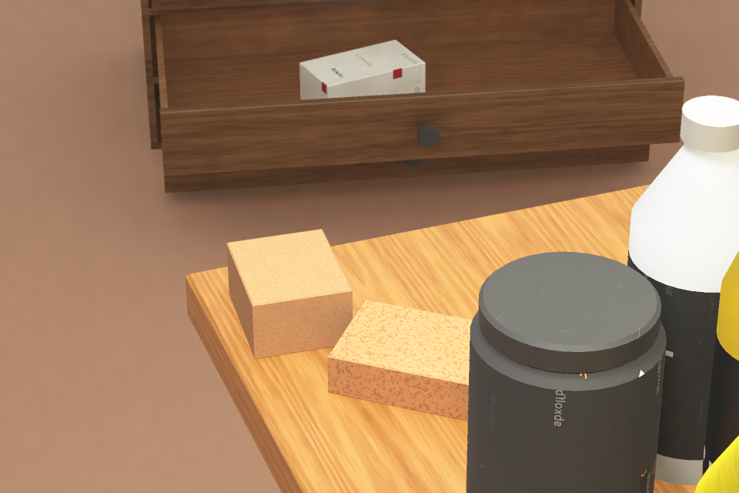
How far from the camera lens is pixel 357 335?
1.034m

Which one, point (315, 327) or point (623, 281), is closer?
point (623, 281)

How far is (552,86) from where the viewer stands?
94.07 inches

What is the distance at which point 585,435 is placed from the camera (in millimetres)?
880

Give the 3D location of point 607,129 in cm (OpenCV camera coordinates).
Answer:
(28.9, -14.3, 242.3)

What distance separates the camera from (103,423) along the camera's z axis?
2.141m

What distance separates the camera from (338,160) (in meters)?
2.400

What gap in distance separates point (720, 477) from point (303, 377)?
49.0cm

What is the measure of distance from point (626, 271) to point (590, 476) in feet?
0.313

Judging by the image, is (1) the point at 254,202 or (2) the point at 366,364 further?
(1) the point at 254,202

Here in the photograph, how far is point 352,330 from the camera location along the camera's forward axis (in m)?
1.037

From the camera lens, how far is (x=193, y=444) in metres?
2.107

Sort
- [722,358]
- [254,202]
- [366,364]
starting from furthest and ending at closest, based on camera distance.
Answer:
[254,202]
[366,364]
[722,358]

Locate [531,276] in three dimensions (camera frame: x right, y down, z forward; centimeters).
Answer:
(7.4, 1.4, 91.0)

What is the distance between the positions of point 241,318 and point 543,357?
259 millimetres

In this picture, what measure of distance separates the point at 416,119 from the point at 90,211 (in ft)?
1.464

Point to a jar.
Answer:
(565, 378)

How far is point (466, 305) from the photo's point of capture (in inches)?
43.34
